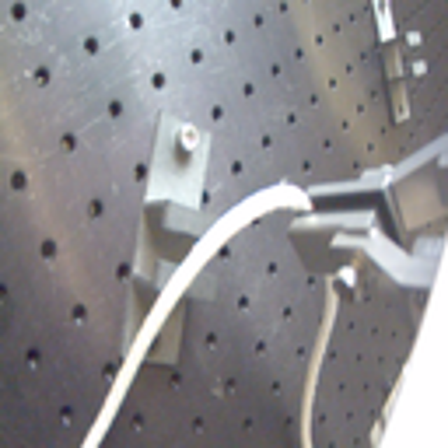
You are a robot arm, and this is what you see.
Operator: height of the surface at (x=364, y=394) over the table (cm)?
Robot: 0.0 cm.
